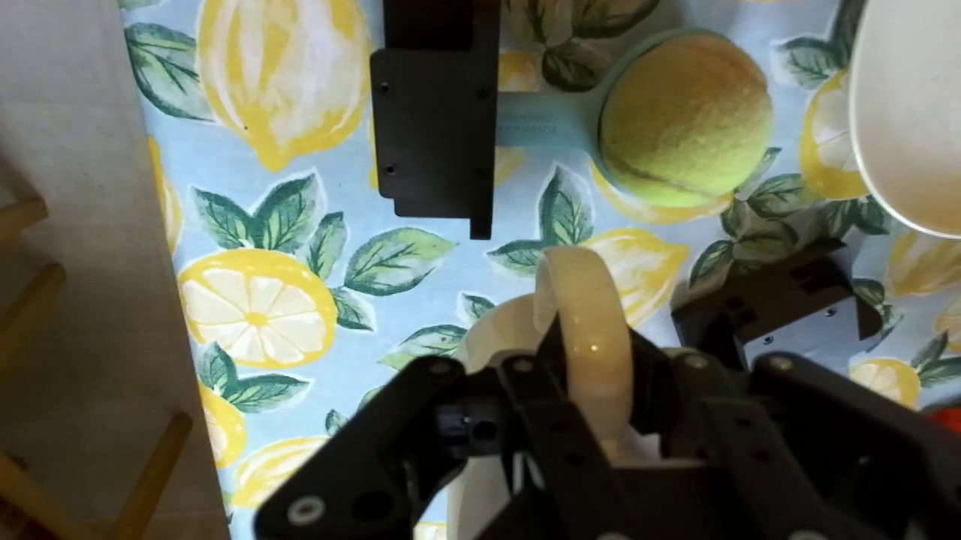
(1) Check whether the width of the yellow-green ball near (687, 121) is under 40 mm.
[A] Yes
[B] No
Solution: B
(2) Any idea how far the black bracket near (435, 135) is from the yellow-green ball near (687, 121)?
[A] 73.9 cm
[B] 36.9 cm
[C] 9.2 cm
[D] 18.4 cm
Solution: C
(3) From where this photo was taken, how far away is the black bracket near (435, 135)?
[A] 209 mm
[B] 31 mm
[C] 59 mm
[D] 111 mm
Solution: A
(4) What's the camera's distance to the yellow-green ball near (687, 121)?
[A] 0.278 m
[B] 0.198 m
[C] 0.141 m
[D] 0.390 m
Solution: B
